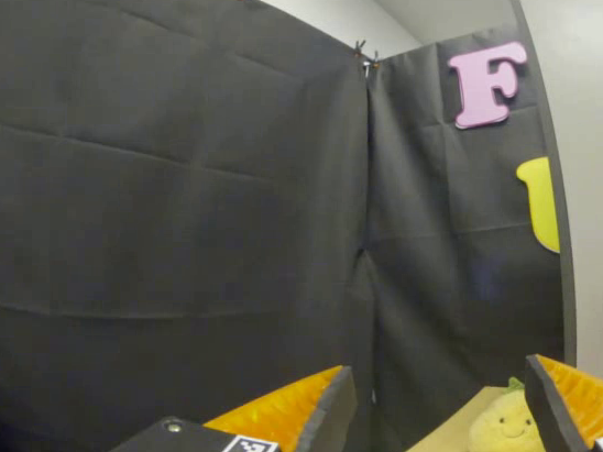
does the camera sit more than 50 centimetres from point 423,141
yes
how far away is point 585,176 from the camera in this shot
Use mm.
345 millimetres
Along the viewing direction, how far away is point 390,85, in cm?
125.7 centimetres
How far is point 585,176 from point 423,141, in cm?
84.2 centimetres
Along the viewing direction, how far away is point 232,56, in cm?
86.0 centimetres
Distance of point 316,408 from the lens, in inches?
4.6 inches
